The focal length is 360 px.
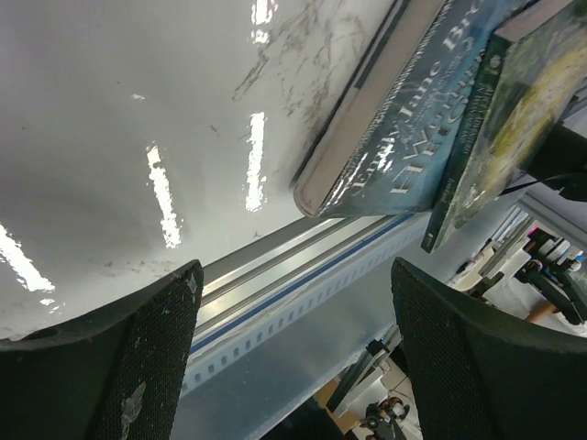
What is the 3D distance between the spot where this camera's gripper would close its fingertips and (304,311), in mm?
189

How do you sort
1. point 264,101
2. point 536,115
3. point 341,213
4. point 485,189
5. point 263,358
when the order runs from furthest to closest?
point 263,358, point 485,189, point 536,115, point 341,213, point 264,101

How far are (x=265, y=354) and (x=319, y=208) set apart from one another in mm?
209

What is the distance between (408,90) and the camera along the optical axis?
0.154 meters

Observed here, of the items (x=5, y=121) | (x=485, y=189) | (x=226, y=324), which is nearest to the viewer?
(x=5, y=121)

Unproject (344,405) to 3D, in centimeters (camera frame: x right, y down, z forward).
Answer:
(11.9, 48.4, 93.8)

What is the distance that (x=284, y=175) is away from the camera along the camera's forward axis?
0.177 m

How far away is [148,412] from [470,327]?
8.7 cm

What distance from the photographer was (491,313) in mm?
90

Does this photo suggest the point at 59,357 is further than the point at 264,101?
No

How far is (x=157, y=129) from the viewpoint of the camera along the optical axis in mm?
116

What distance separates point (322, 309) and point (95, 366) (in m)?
0.298

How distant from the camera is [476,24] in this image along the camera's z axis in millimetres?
155

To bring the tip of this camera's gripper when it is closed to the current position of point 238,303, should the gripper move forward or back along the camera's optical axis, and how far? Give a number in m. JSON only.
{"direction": "forward", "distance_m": 0.083}

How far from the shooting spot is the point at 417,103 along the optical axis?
16.6cm

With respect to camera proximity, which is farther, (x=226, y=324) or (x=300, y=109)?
(x=226, y=324)

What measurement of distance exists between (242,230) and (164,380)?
8.8cm

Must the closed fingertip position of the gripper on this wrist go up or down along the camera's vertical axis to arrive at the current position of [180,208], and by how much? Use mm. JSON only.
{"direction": "up", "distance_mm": 24}

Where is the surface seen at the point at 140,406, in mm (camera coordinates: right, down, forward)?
(-42, 49, 93)

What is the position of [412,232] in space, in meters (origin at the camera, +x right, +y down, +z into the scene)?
(0.121, 0.012, 0.385)

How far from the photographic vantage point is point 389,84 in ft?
0.486

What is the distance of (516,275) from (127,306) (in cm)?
157.3

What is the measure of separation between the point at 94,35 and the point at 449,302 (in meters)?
0.115

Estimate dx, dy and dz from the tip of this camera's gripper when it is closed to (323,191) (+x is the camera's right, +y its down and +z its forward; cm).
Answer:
(1.3, -3.3, 2.4)

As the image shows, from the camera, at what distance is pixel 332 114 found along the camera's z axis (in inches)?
6.69

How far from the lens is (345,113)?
163 mm
